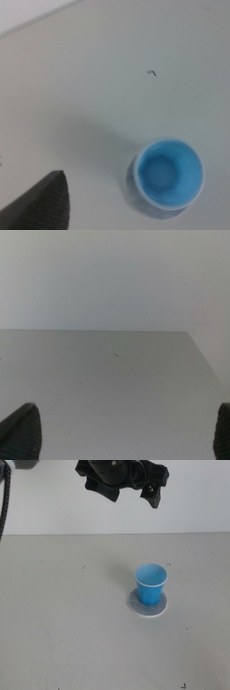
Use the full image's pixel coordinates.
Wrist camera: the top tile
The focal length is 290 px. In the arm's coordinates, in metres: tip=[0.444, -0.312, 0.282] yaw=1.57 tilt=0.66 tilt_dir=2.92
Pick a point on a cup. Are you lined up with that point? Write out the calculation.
Cup: pixel (170, 174)
Where the gripper would land, going straight down: (121, 195)
Offset right in the picture: about 0.062 m
Offset up in the picture: about 0.025 m
Picture right, in the arm's axes = (cos(yaw), sin(yaw)) = (cos(1.57), sin(1.57)) = (0.001, 1.000)
Picture up, in the arm's axes = (-sin(yaw), cos(yaw)) = (-1.000, 0.001)
Move = offset right * picture right + offset up * picture up = 0.062 * (0.001, 1.000) + 0.025 * (-1.000, 0.001) = (-0.025, 0.062) m
Target = tip + move = (0.444, -0.312) + (-0.025, 0.062) = (0.419, -0.250) m
Length of the move = sqrt((-0.025)^2 + 0.062^2) = 0.067 m
Lined up (within 0.02 m)? 0.067 >= 0.02, so no
